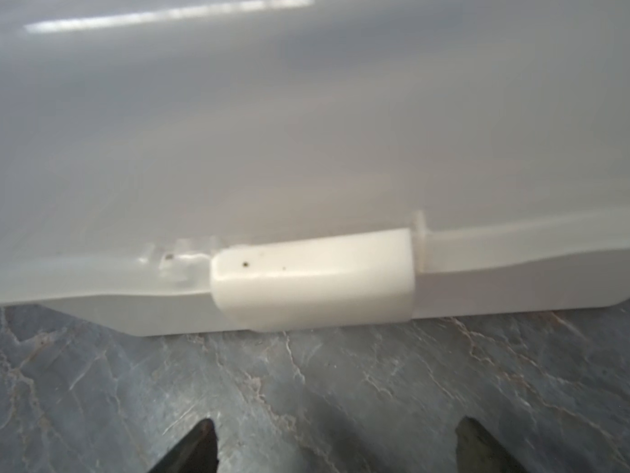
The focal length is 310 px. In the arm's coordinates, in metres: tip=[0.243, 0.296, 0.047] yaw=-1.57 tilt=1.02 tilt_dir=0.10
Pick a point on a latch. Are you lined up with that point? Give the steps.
Latch: at (313, 282)
Going straight down, the gripper lands at: (348, 447)
Error right in the image ≈ 0.003 m
Error up in the image ≈ 0.027 m
Image right, in the arm's axes = (cos(yaw), sin(yaw)) = (cos(-1.57), sin(-1.57)) = (0.001, -1.000)
Image up, in the arm's axes = (-sin(yaw), cos(yaw)) = (1.000, 0.001)
Move = error right × image right + error up × image up = 0.003 × (0.001, -1.000) + 0.027 × (1.000, 0.001) = (0.027, -0.003) m
Target = tip + move = (0.243, 0.296) + (0.027, -0.003) = (0.270, 0.293) m
Length of the move = √(0.027² + (-0.003)²) = 0.027 m
Lined up (within 0.02 m)? 0.027 ≥ 0.02, so no
